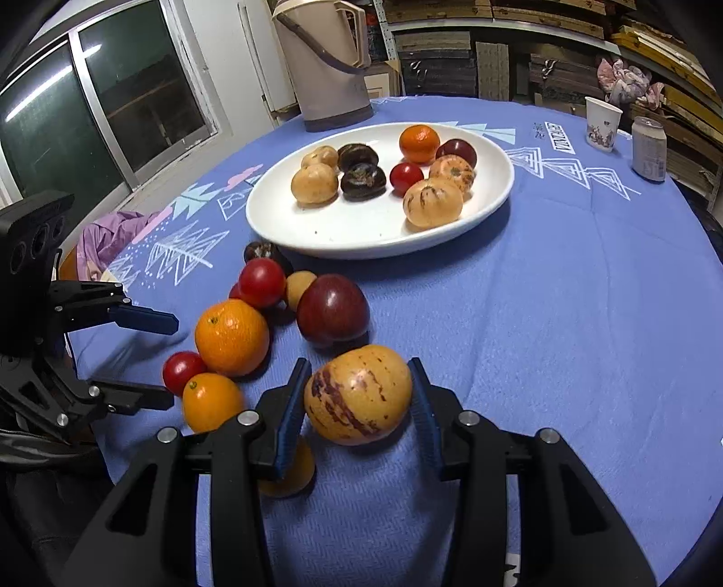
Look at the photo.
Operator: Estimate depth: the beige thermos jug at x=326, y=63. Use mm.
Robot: 384 mm
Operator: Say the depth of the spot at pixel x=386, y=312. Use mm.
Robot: 169 mm
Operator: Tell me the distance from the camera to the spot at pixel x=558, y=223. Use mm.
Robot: 186 mm
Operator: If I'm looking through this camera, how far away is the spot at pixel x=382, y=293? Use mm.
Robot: 180 mm
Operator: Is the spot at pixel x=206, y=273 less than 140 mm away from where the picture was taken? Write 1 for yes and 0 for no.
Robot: 0
